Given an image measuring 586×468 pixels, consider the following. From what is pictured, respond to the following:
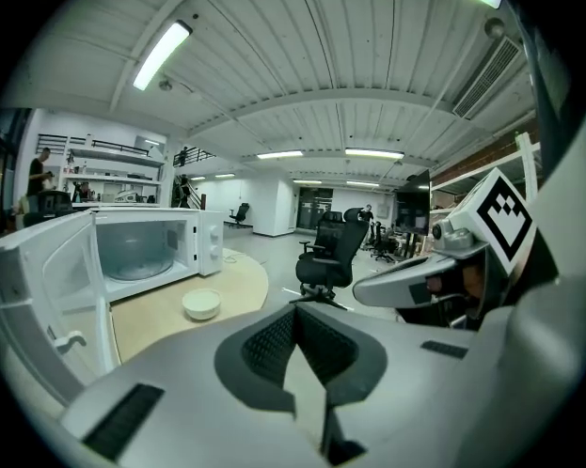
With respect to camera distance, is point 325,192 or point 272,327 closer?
point 272,327

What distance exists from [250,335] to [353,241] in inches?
55.54

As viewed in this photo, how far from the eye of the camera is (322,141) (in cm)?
303.8

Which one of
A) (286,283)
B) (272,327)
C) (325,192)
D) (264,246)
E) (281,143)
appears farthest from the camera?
(325,192)

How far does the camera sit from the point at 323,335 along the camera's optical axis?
0.241ft

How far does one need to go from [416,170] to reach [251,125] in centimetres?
451.9

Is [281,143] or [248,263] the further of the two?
[281,143]

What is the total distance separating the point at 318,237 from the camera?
235.7 centimetres

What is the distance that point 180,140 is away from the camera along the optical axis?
2.530m

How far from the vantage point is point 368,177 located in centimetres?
445.2

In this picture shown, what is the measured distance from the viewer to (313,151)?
11.799 ft

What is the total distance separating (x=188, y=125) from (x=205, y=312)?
160.64 inches

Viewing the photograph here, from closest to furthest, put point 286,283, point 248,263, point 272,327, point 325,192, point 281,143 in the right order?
point 272,327 → point 248,263 → point 286,283 → point 281,143 → point 325,192

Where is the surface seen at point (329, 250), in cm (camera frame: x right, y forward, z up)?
(56.5, 215.4, -25.5)

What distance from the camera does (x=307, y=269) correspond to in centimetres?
141.8

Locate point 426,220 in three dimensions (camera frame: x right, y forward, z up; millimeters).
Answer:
(1581, 1318, 157)

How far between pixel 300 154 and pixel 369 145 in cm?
164.5

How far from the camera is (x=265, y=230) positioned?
18.349ft

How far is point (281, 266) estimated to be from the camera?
9.141 ft

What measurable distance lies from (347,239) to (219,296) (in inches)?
54.16

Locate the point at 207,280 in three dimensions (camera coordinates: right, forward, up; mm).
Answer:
(-330, 492, -181)

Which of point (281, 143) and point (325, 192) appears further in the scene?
point (325, 192)

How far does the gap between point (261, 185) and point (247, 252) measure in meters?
3.036
